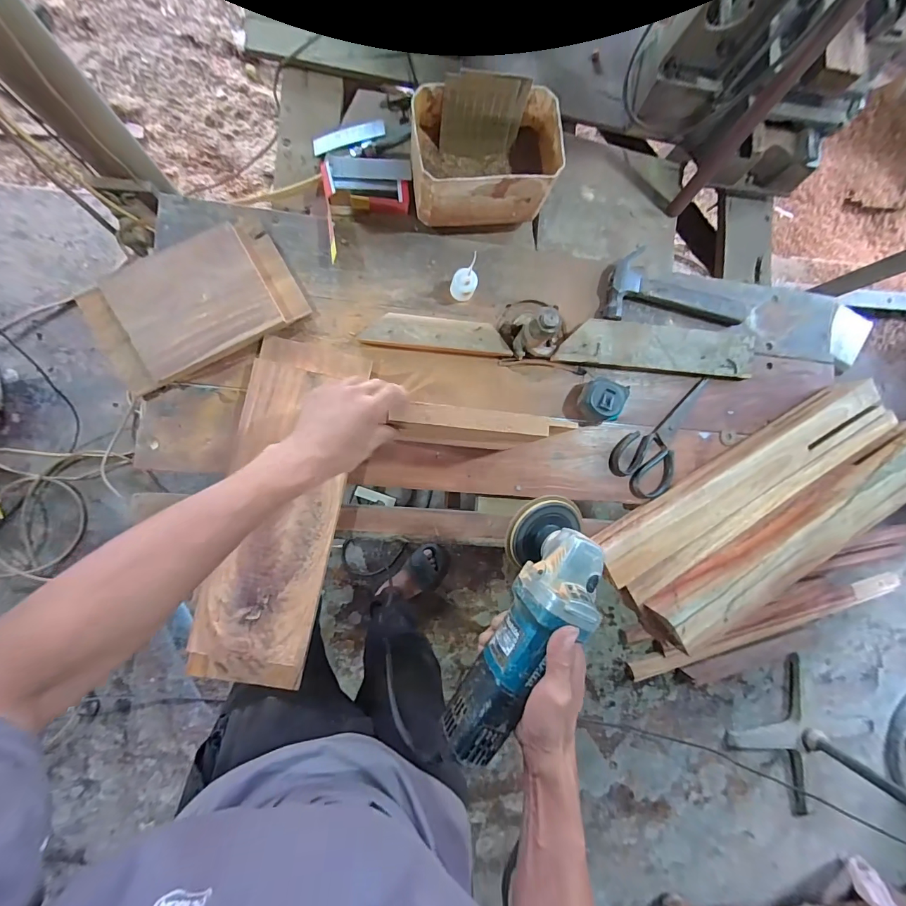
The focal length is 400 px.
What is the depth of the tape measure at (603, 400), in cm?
62.9
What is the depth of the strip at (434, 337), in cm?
60.2
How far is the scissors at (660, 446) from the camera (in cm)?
65.9
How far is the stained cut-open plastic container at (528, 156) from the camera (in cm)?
56.9
